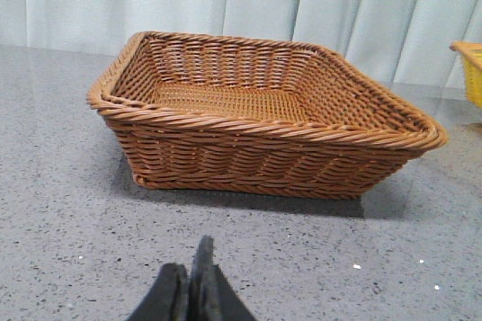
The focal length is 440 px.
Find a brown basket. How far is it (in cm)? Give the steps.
Pixel: (316, 137)
Endpoints: (92, 106), (439, 126)
Apparent size = sqrt((439 - 92)^2 + (126 - 106)^2) = 348 px
True size ≈ 23.1 cm
Depth = focal length * true size / apparent size = 440 * 23.1 / 348 = 29.2 cm
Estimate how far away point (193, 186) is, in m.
0.321
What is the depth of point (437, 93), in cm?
71.8
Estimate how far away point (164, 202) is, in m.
0.308
